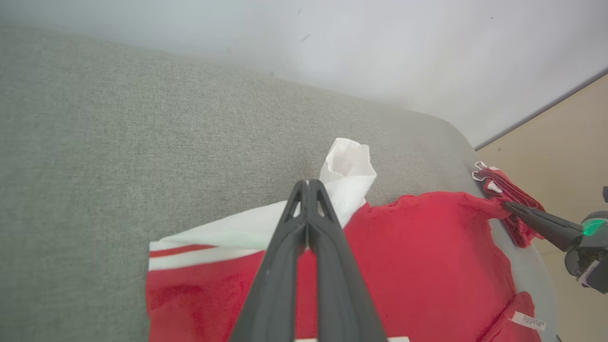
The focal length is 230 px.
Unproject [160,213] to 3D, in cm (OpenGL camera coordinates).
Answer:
(-8.4, -1.9, -13.3)

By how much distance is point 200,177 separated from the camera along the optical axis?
0.515ft

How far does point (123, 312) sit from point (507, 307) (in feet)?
1.266

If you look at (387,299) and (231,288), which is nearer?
(231,288)

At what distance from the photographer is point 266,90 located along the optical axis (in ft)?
0.843

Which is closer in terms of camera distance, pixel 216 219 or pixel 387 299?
pixel 216 219

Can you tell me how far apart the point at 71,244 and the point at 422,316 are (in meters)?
0.257

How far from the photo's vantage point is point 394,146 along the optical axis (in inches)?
12.79

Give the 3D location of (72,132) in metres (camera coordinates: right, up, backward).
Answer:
(-0.142, 0.030, -0.135)

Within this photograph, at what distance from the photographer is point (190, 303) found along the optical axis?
0.399 feet

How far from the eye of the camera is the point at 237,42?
0.382 m

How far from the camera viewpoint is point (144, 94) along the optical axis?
0.578 feet

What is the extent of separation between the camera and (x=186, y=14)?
0.319 m

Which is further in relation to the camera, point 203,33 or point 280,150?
point 203,33

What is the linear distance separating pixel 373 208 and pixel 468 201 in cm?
19.3

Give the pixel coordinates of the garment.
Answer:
(427, 246)

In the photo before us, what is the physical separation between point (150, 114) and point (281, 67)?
33.5 centimetres

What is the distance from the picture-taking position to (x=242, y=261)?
0.469 ft
